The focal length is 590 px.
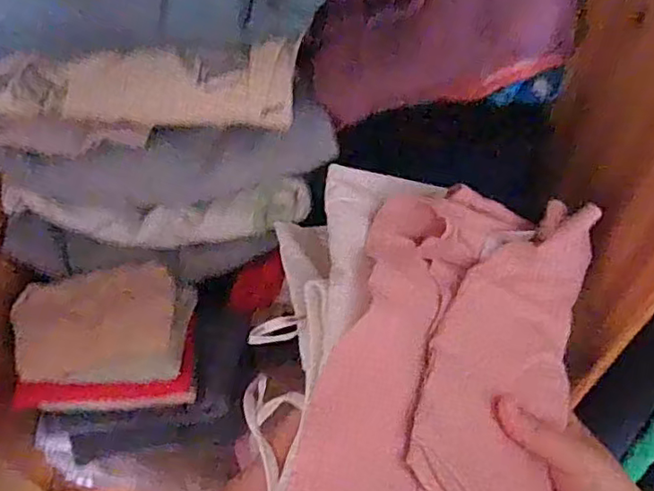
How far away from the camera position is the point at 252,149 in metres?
0.47

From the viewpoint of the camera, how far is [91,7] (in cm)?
42.8

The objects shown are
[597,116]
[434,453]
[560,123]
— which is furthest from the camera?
[560,123]

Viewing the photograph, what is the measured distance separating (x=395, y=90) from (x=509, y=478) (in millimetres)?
295

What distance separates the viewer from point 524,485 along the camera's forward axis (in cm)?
36.7

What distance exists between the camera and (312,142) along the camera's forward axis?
1.556 ft

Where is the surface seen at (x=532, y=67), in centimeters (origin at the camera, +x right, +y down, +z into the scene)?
(16.4, -14.1, 46.8)

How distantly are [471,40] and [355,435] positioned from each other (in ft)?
1.03

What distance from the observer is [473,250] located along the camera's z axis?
15.54 inches

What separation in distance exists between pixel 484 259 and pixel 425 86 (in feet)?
0.52

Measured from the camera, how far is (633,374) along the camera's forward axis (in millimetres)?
502

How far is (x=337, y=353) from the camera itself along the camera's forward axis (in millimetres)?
318

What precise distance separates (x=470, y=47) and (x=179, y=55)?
0.736 ft

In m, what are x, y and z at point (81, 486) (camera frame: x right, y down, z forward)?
(-0.227, 0.223, 0.550)

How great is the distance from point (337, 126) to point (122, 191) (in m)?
0.19

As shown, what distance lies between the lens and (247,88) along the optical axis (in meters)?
0.40

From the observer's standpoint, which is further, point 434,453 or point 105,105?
point 105,105

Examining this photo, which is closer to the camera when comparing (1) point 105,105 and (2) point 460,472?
(2) point 460,472

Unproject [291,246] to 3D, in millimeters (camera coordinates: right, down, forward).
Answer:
(-25, 1, 421)

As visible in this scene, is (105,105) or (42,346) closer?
(105,105)

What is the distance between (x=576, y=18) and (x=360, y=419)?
1.107ft

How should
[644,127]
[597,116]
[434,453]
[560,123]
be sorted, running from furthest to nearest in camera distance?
[560,123] > [597,116] > [644,127] > [434,453]

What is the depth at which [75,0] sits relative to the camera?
420mm
